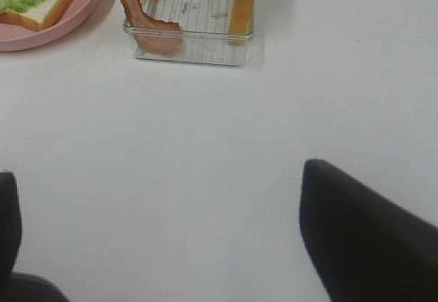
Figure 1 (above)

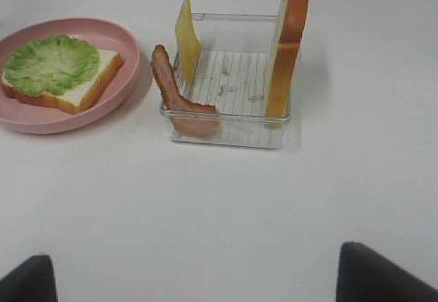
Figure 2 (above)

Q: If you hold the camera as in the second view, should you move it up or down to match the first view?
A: down
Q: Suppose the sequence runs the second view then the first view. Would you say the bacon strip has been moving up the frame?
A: yes
